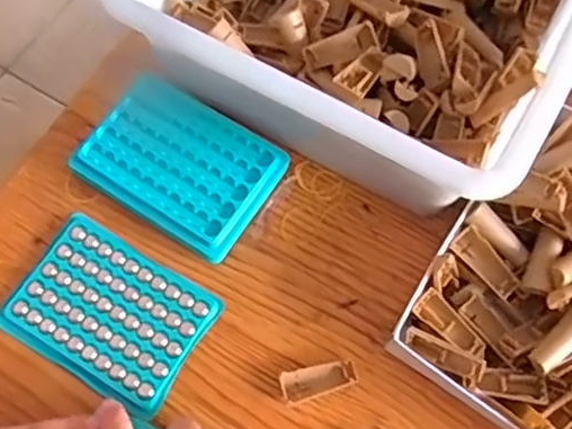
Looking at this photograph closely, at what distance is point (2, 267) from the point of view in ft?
1.526

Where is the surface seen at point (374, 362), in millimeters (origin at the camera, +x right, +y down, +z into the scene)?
(59, 98, 450)

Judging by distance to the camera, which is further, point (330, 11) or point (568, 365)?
point (330, 11)

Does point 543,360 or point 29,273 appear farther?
point 29,273

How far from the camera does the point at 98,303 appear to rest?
0.452 metres

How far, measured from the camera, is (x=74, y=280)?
1.499 feet

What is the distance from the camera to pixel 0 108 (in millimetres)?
1144

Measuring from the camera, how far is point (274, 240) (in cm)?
48.2

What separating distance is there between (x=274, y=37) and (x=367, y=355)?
9.08 inches

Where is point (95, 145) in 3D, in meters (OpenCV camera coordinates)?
(-0.135, -0.049, 0.473)

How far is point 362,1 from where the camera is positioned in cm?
48.7

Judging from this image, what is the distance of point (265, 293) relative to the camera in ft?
1.529

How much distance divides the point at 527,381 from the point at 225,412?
0.629ft

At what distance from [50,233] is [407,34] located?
0.945ft

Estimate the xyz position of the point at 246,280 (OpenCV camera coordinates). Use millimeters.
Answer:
(-28, 46, 469)

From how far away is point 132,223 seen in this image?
1.582ft

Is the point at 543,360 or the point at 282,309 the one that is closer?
the point at 543,360

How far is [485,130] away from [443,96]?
3.5 centimetres

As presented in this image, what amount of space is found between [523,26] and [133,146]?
0.293 metres

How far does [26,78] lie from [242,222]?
2.816 ft

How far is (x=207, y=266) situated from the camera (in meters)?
0.468
